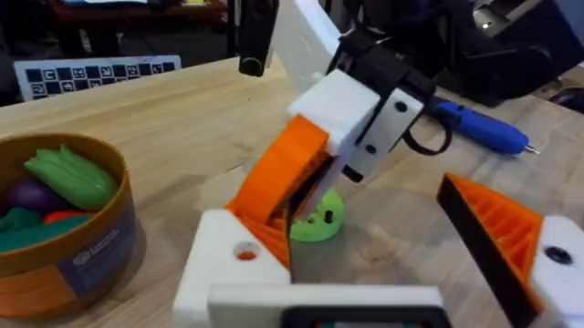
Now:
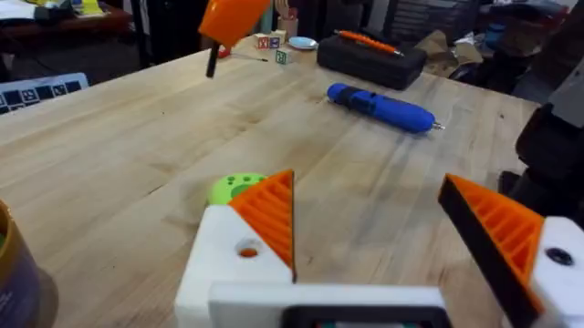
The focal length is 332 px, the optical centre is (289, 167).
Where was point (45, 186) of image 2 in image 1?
[145, 148]
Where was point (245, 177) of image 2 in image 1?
hidden
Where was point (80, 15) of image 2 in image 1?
[184, 3]
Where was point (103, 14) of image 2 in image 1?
[203, 3]
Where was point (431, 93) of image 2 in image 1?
[526, 114]
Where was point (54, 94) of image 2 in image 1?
[152, 71]
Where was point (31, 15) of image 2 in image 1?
[145, 0]
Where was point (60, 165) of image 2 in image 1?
[158, 132]
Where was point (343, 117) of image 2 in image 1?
[425, 127]
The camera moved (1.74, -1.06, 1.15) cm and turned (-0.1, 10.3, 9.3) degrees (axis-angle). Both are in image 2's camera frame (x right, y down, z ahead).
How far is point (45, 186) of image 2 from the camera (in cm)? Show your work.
In image 1: (145, 148)
Lens distortion: small
With the camera's turn undone = (145, 148) rotated by (0.1, -10.3, -9.3) degrees = (66, 177)
Shift in x = 66 - 45 = 21 px
Pixels from centre = 66 - 289 = -223 px
Depth = (focal length × move right - pixels from centre × move ahead) / shift = (332 × 1.74 - (-223) × 1.15) / 21 = (577.68 - (-256.45)) / 21 = 834.13 / 21 = 39.7 cm
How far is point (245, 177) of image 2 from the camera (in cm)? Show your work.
In image 1: hidden, so can't triangulate
Estimated depth ≈ 42.4 cm
